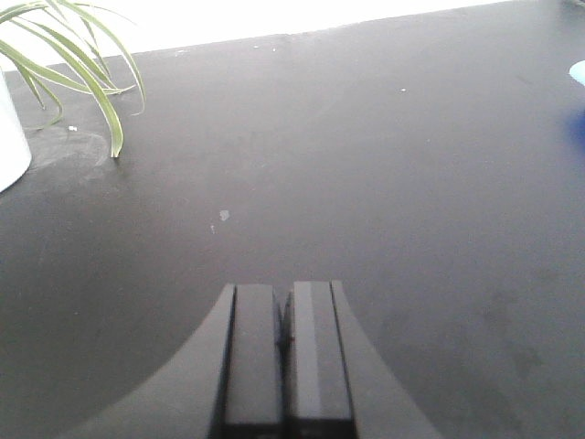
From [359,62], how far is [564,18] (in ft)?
1.002

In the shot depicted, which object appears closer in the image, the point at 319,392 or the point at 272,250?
the point at 319,392

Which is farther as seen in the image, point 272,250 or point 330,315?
point 272,250

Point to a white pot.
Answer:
(9, 138)

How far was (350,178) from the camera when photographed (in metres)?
0.390

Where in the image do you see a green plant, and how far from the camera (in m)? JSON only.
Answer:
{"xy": [82, 54], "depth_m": 0.506}

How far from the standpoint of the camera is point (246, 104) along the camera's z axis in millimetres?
549

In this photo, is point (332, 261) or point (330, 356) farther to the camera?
point (332, 261)

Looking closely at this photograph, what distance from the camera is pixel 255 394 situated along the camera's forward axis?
0.270ft

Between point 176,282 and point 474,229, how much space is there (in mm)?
211

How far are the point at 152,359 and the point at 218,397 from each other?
20.8cm

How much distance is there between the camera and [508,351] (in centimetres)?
23.8

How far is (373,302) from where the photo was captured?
0.908 ft

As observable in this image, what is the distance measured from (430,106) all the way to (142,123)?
0.330 meters

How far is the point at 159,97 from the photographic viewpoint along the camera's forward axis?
23.80 inches

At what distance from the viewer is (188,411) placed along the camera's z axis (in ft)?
0.229

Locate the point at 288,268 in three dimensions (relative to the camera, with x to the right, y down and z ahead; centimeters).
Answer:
(0.4, 4.7, 31.2)

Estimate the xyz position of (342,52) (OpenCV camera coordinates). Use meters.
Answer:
(0.085, -0.212, 0.650)

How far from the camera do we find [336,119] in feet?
1.586
